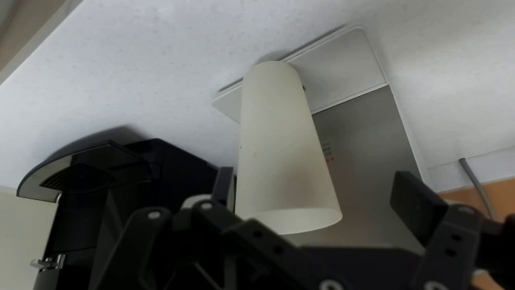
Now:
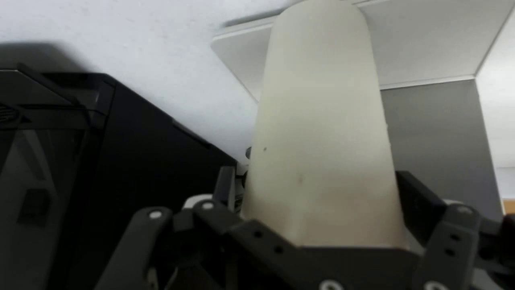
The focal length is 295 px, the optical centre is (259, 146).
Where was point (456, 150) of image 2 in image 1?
[382, 134]
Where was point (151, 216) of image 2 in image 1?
on the gripper
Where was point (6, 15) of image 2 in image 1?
[100, 115]
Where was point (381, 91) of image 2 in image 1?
[332, 107]
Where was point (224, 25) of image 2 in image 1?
[218, 91]
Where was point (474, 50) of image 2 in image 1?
[370, 69]
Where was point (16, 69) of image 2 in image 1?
[108, 144]
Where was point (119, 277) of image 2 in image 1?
on the gripper
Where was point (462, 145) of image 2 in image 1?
[386, 129]
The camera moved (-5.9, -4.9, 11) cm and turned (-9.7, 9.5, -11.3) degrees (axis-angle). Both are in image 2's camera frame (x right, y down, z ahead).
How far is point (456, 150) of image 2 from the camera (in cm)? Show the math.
Match in image 1: (382, 134)
Lens distortion: small
Without the rotation = (382, 134) rotated by (9.7, -9.5, 11.3) degrees = (334, 104)
Shift in x = 334 − 456 = -122 px
Pixels from centre = 334 − 259 = 75 px
Depth = (focal length × move right − pixels from centre × move ahead) ÷ shift = (295 × (-5.9) − 75 × 11) ÷ (-122) = (-1740.5 − 825) ÷ (-122) = -2565.5 ÷ (-122) = 21.0 cm
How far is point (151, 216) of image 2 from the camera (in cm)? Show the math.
Match in image 1: it moves with the camera, so can't triangulate
Depth by eye ≈ 10.6 cm
